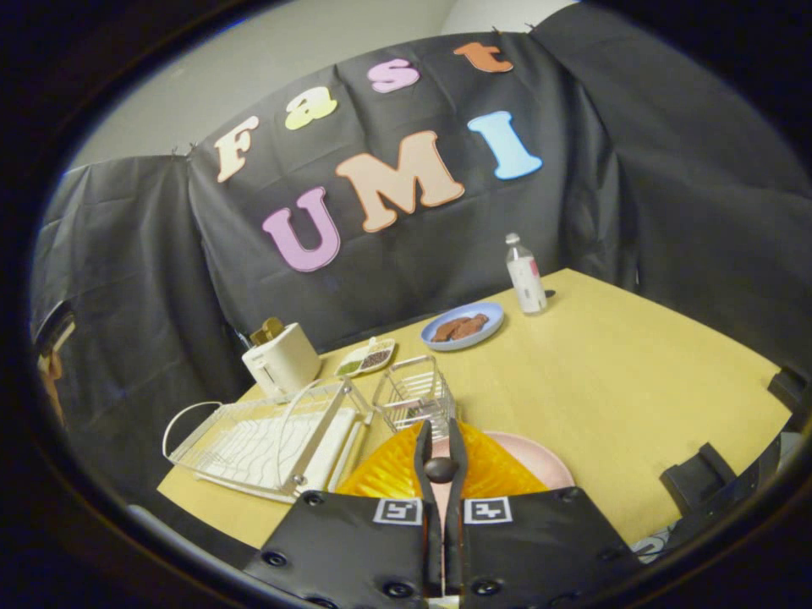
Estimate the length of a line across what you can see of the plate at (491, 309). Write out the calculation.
Physical size ≈ 20.8 cm
Edge pixels: (424, 342), (503, 312)
Apparent size = √((503 - 424)² + (342 - 312)²) = 85 px
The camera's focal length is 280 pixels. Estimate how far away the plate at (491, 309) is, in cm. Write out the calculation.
Depth = focal length × physical size / apparent size = 280 × 20.8 / 85 = 68.5 cm
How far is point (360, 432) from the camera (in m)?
0.40
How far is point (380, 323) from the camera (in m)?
1.01
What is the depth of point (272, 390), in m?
0.59
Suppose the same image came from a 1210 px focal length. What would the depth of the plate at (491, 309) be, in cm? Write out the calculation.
Depth = focal length × physical size / apparent size = 1210 × 20.8 / 85 = 296.1 cm
